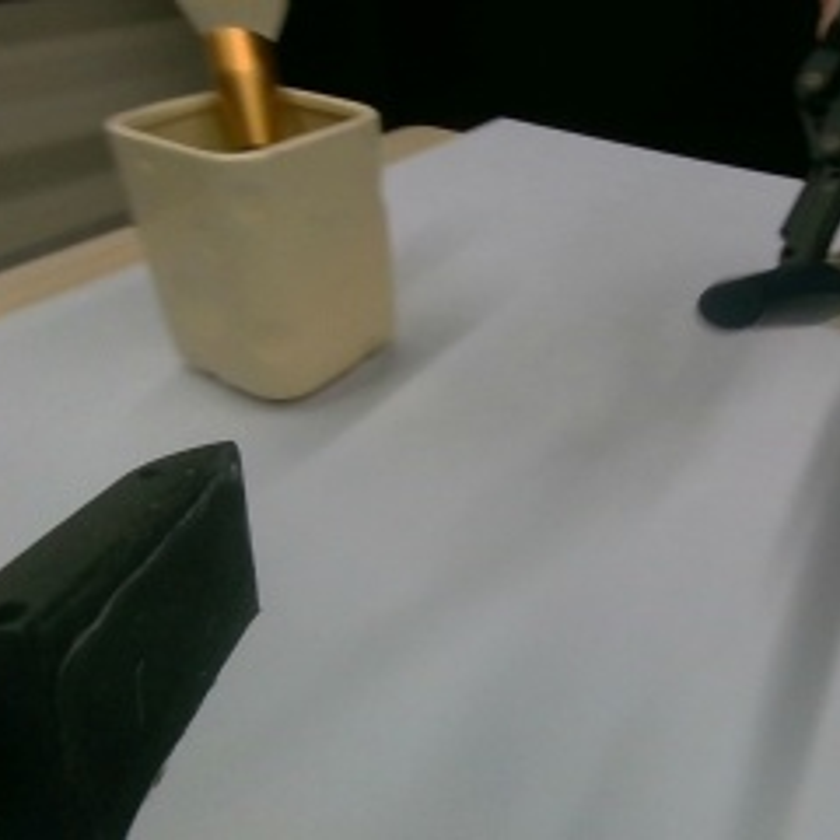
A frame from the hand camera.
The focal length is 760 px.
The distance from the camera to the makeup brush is 31 cm.
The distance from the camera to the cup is 27 cm.
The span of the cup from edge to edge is 9 cm.
